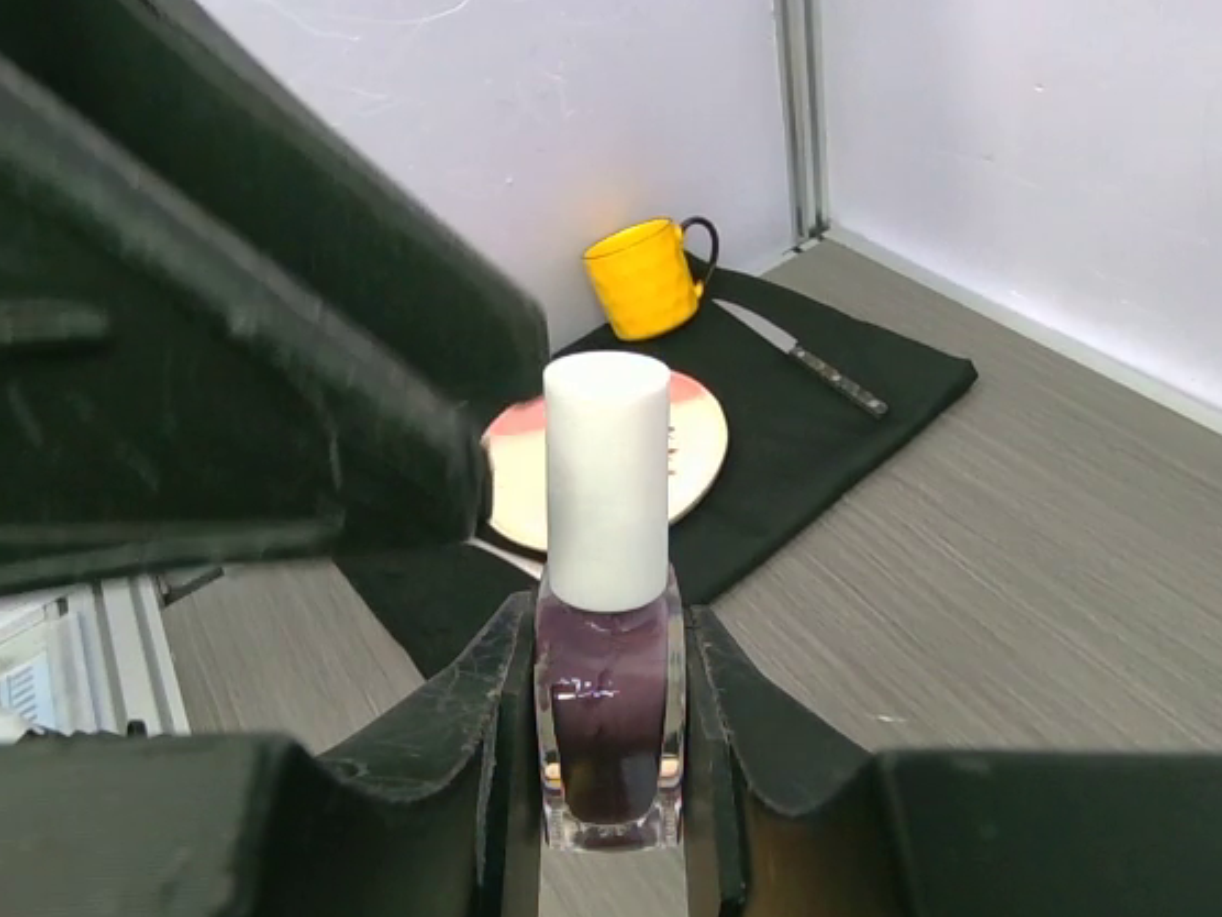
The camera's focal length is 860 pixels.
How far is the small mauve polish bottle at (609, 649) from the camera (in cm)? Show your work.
True size ≈ 7.0 cm
Opposite edges: (609, 352), (609, 849)
Apparent size = 849 - 352 = 497 px
Depth = focal length * true size / apparent size = 860 * 7.0 / 497 = 12.1 cm
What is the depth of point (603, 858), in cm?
48.1
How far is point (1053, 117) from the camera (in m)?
0.613
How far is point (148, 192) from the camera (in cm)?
7.5
